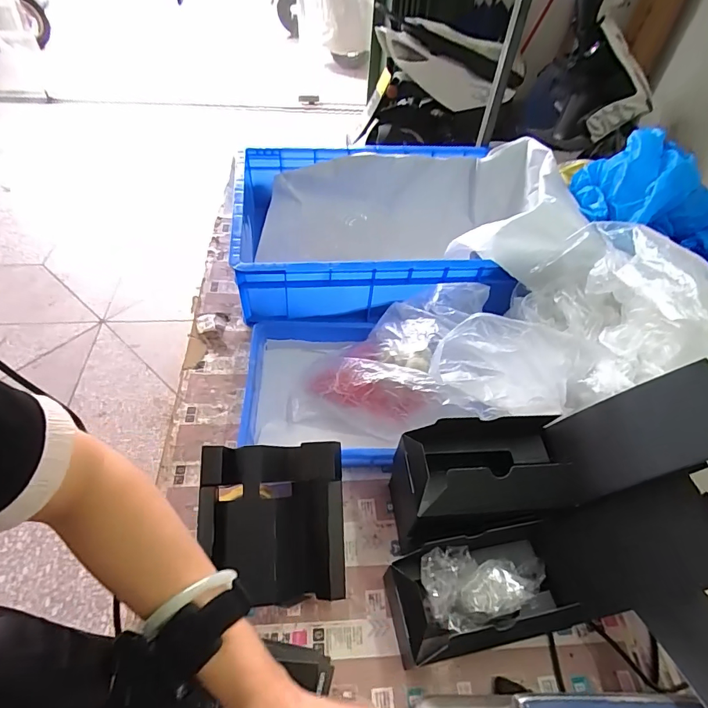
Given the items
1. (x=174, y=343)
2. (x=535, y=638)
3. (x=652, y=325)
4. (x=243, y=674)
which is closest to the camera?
(x=243, y=674)

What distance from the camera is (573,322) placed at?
672 millimetres

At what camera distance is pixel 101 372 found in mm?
1666

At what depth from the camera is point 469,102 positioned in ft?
7.442

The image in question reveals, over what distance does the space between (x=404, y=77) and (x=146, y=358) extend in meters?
1.811

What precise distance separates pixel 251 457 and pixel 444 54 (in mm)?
2122

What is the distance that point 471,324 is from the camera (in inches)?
18.88

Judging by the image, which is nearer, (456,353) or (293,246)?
(456,353)

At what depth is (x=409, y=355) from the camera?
61.7 cm

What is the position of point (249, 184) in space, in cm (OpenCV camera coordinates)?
(-23.7, -38.6, 97.7)

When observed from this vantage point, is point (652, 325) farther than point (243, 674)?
Yes

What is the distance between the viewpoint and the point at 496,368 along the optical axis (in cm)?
53.7

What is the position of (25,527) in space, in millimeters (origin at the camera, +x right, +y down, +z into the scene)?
(-985, 521, 1289)

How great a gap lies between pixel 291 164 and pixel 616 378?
753 millimetres

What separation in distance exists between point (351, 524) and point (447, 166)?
766 mm

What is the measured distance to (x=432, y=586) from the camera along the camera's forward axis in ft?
1.470

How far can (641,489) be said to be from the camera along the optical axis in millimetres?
445

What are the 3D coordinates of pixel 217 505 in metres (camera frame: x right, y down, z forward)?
(-0.164, 0.182, 0.516)

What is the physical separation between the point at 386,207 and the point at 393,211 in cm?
3.2

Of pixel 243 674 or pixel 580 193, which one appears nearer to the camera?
pixel 243 674

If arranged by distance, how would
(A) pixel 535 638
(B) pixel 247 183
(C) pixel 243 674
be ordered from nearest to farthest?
(C) pixel 243 674, (A) pixel 535 638, (B) pixel 247 183

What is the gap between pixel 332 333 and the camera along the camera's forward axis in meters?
0.744

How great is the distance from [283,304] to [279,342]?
6.9 centimetres
